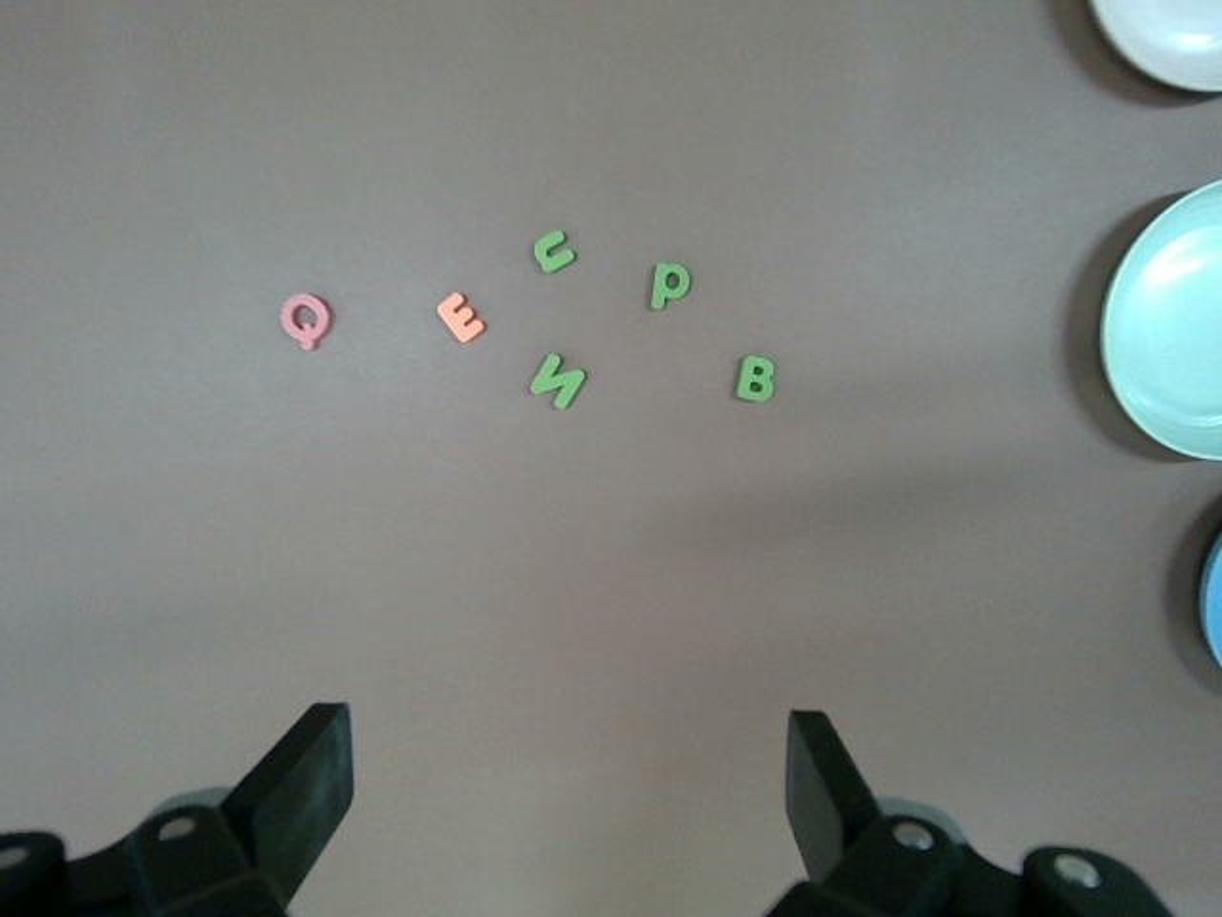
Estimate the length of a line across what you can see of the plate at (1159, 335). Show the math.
Real span ≈ 16.0 cm
Opposite edges: (1160, 214), (1160, 442)
Span in pixels = 442 - 214 = 228 px
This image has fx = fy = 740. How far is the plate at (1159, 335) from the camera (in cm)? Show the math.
Distance from the camera = focal length × real span / span in pixels = 740 × 16.0 / 228 = 51.9 cm
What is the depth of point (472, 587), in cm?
56.1
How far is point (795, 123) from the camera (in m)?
0.516
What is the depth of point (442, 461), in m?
0.546
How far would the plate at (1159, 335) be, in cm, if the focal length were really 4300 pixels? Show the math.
Distance from the camera = focal length × real span / span in pixels = 4300 × 16.0 / 228 = 301.8 cm
